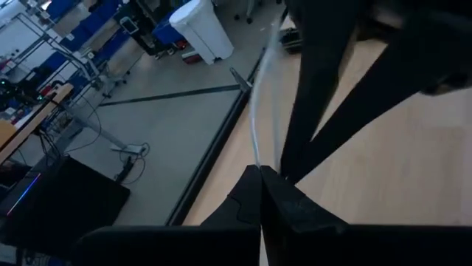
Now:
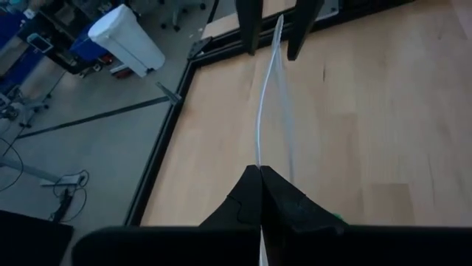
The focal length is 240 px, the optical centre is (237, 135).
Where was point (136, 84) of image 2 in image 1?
[202, 71]
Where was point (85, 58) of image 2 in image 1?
[163, 41]
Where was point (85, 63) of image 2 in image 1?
[161, 47]
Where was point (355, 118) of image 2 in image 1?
[459, 134]
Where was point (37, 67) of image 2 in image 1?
[123, 46]
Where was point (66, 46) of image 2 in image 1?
[148, 29]
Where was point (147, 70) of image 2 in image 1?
[215, 59]
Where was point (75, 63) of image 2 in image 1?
[153, 45]
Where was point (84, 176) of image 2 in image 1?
[145, 148]
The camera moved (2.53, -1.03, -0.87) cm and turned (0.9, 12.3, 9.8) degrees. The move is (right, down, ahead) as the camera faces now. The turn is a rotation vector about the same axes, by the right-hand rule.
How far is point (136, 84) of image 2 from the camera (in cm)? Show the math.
In image 1: (202, 71)
Lens distortion: small
Corrected for the turn = (202, 71) rotated by (-0.9, -12.3, -9.8) degrees = (136, 83)
Shift in y = 83 - 84 = -1 px, too small to triangulate
Depth ≈ 261.7 cm
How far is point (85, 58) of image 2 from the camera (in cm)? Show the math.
In image 1: (163, 41)
Lens distortion: small
Corrected for the turn = (163, 41) rotated by (-0.9, -12.3, -9.8) degrees = (86, 56)
Shift in y = 56 - 58 = -2 px, too small to triangulate
Depth ≈ 275.0 cm
